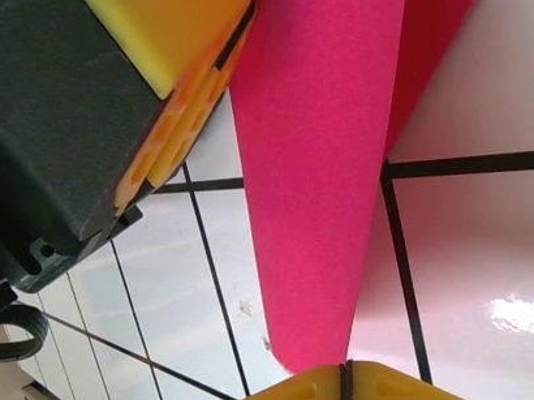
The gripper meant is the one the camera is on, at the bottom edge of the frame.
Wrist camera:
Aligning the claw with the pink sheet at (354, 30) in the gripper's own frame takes 0.2 cm to the right and 5.5 cm up.
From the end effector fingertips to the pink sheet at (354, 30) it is 7.8 cm.
